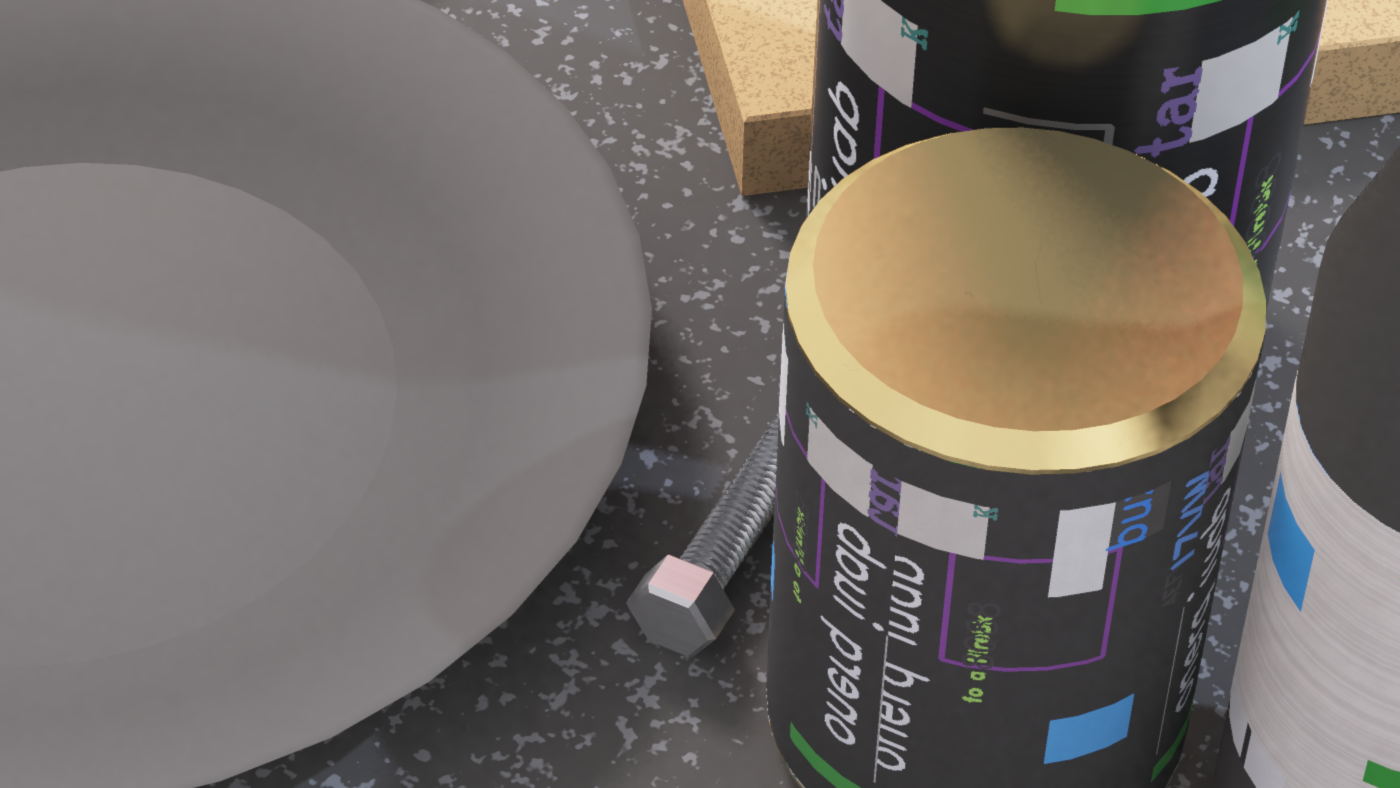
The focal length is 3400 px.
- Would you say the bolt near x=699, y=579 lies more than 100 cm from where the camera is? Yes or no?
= No
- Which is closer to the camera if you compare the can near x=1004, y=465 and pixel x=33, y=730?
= can near x=1004, y=465
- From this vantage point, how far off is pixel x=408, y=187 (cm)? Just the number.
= 67.6
